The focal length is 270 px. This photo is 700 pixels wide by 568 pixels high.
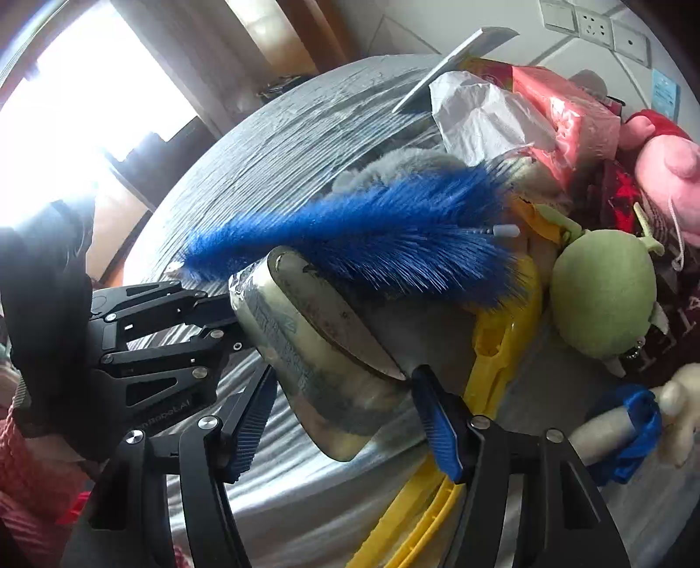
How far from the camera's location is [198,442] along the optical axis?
0.062m

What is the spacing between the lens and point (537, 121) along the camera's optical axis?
0.434ft

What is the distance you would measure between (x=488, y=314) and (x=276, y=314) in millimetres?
94

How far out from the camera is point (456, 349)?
0.480 ft

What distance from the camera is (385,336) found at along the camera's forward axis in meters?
0.169

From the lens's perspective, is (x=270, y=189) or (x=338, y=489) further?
(x=270, y=189)

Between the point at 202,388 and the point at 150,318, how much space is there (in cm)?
6.9

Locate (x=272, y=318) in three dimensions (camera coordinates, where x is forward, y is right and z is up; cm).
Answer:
(10.9, -3.0, -0.8)

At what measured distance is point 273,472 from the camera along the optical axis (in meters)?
0.153

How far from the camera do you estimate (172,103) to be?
1098mm

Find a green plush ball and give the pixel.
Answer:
(603,292)

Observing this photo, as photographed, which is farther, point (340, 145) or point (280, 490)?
point (340, 145)

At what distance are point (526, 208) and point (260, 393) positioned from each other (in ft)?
0.563

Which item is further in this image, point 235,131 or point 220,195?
point 235,131

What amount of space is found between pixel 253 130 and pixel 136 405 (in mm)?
610

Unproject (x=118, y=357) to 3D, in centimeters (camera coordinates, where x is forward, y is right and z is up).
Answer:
(9.2, -10.6, -2.7)

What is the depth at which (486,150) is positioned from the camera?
0.168 metres

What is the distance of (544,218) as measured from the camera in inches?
4.98
